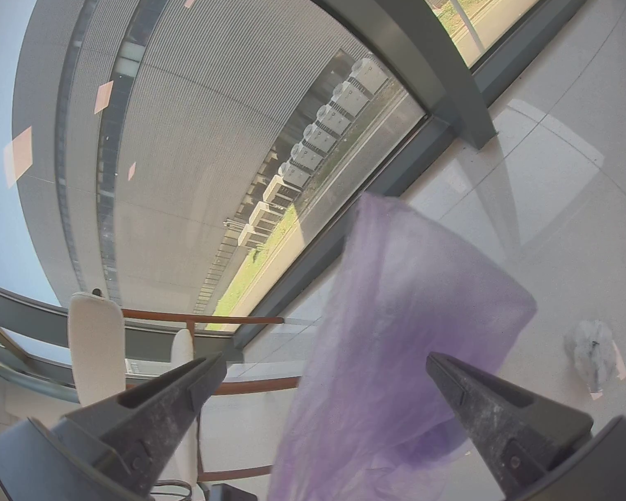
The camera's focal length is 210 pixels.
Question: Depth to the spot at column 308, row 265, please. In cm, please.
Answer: That's 73.9 cm.

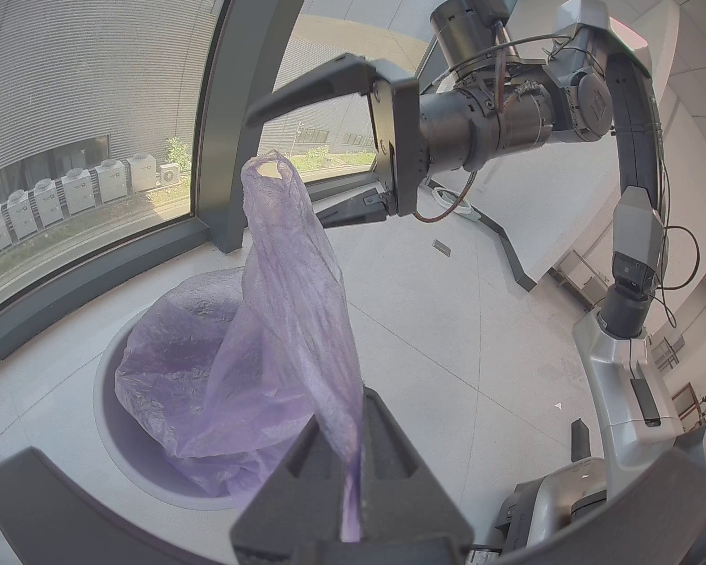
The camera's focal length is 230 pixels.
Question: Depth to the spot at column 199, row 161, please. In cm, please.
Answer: That's 47.4 cm.

